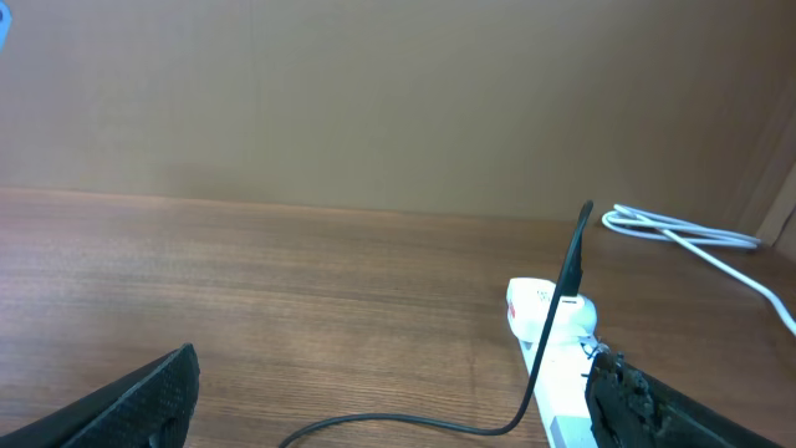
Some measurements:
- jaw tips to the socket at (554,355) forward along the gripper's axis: 18.3 centimeters.
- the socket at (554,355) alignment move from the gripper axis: 13.0 centimeters to the right, then 16.4 centimeters down.
